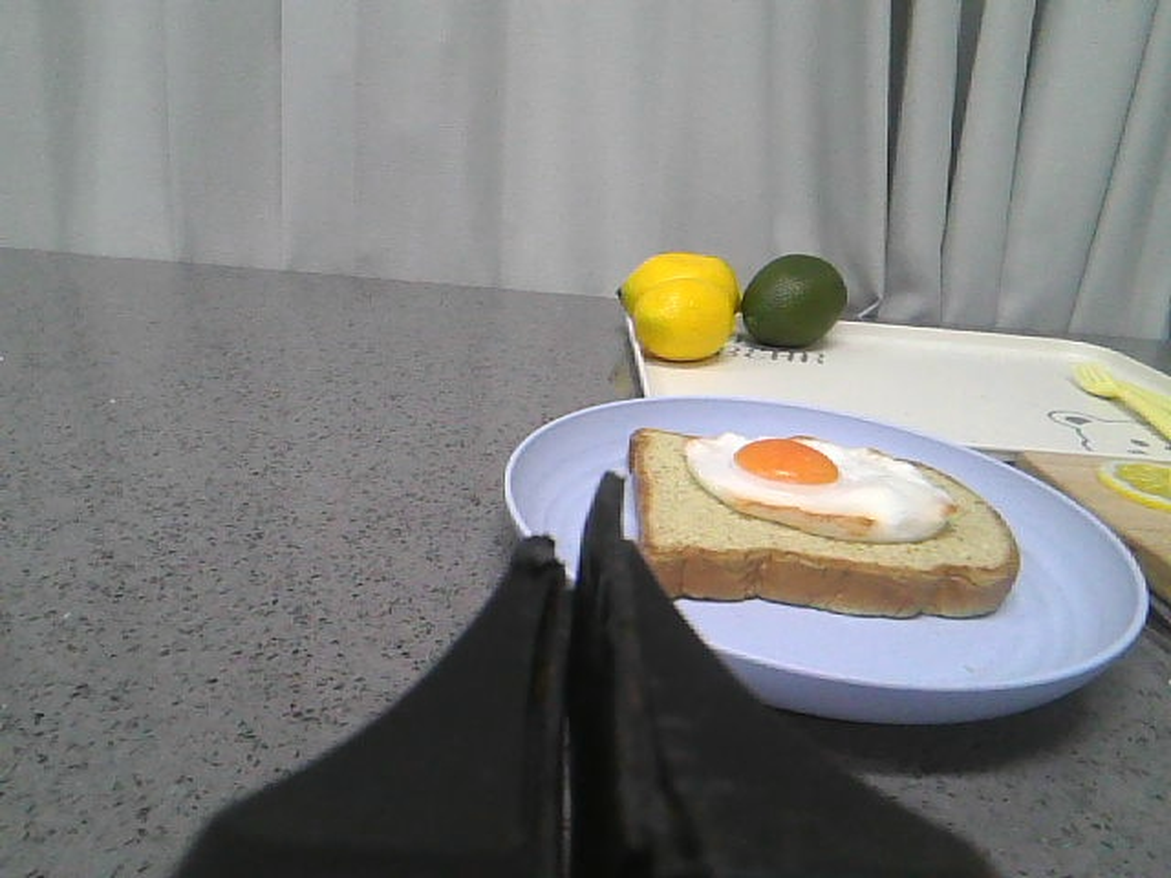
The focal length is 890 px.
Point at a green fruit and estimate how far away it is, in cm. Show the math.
Position in the image: (794, 300)
Opposite edges: (743, 300), (846, 300)
Size in pixels = 846 - 743 = 103 px
Physical size ~ 7.4 cm
Distance = focal length * physical size / size in pixels = 890 * 7.4 / 103 = 63.9 cm
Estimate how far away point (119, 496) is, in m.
0.36
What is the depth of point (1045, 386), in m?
0.62
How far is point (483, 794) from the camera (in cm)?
6.2
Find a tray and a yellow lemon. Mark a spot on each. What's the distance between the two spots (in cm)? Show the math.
Tray: pixel (998, 394), depth ~ 59.2 cm
Yellow lemon: pixel (685, 319), depth ~ 57.5 cm
Offset across the image ~ 21.2 cm
Depth offset = 59.2 - 57.5 = 1.7 cm
Total distance = sqrt(offset across the image**2 + depth offset**2) = sqrt(21.2**2 + 1.7**2) = 21.3 cm
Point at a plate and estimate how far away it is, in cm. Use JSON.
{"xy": [1071, 617], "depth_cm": 31.3}
